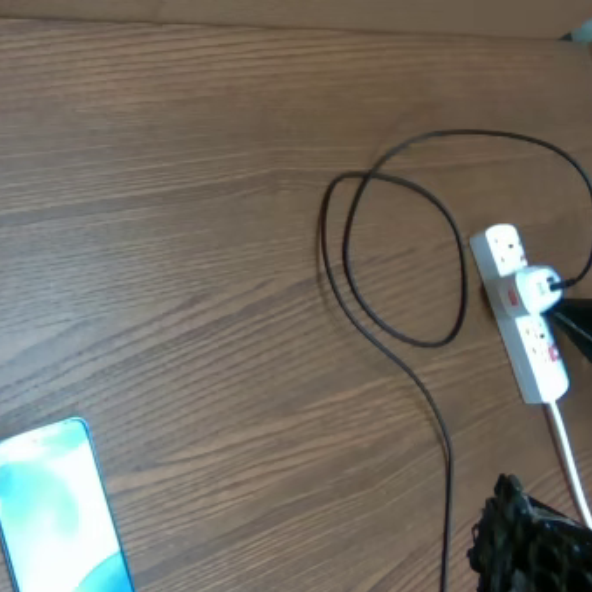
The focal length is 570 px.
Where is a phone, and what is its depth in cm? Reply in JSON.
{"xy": [68, 568], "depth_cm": 39.2}
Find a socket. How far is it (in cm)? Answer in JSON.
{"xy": [495, 245], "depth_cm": 64.1}
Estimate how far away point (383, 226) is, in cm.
60.3
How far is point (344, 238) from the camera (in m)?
0.573
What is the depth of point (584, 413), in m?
0.701
